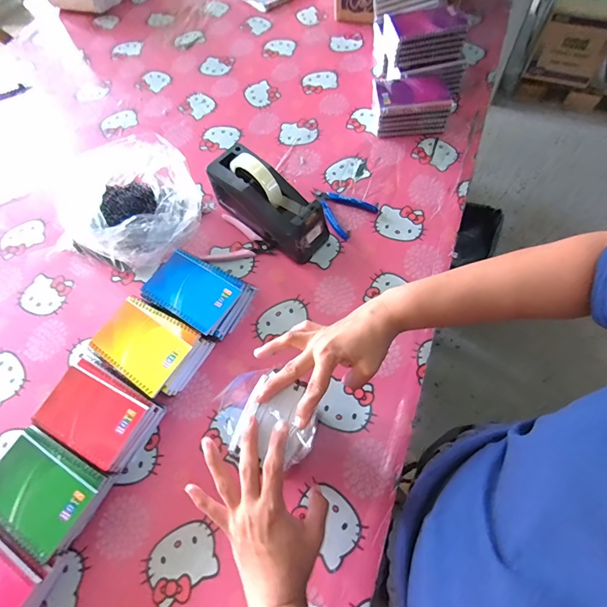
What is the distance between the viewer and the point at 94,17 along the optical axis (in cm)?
98.4

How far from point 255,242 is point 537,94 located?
2051mm

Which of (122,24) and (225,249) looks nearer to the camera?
(225,249)

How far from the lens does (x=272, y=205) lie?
55.4 centimetres

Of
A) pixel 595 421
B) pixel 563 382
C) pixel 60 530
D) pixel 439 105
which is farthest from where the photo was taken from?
pixel 563 382

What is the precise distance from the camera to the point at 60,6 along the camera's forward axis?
985 mm

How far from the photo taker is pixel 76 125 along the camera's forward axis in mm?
783

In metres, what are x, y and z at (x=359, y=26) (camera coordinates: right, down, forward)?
(0.134, -0.659, 0.860)

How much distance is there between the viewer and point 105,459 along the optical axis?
44.1cm

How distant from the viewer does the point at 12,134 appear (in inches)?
31.24

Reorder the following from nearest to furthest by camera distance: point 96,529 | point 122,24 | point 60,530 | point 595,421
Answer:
1. point 595,421
2. point 60,530
3. point 96,529
4. point 122,24

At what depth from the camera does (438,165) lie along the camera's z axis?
67.3 centimetres

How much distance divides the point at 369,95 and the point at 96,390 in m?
0.742

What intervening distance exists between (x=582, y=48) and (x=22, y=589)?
2.439m

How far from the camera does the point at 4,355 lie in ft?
1.826

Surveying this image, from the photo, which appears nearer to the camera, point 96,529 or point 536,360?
point 96,529

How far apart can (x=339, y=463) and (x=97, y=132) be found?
0.807 meters

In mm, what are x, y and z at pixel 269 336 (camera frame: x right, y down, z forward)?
(-51, 50, 545)

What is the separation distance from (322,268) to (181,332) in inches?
9.39

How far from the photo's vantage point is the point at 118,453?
0.445 metres

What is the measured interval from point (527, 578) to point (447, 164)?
25.03 inches

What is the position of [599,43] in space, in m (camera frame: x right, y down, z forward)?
(1.284, -1.128, 1.567)

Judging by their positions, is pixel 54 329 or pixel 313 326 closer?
pixel 313 326
